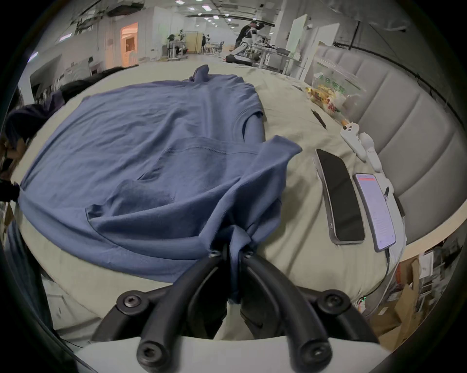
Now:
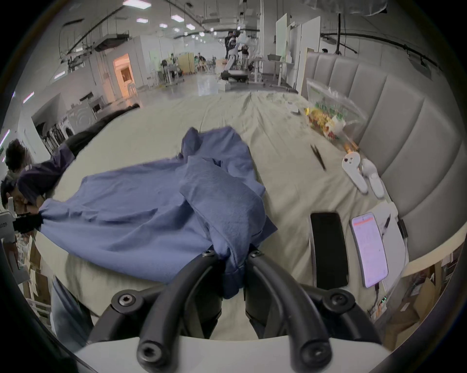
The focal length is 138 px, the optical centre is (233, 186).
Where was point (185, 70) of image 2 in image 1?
[190, 49]
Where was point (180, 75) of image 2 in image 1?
[184, 52]
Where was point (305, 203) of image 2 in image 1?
[308, 142]
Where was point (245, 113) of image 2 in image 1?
[248, 76]
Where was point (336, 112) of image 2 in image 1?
[339, 86]
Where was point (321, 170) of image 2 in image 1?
[321, 127]
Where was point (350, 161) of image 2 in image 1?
[349, 129]
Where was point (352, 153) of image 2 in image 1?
[351, 124]
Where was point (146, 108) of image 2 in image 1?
[147, 65]
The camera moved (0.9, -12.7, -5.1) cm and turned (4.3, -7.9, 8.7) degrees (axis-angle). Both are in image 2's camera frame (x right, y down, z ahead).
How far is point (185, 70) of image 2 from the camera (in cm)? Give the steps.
Same point in image 1: (190, 49)
Lens distortion: too large to triangulate
Depth ≈ 466.5 cm
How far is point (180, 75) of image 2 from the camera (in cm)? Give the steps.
Same point in image 1: (184, 52)
Lens distortion: too large to triangulate
Depth ≈ 460.2 cm
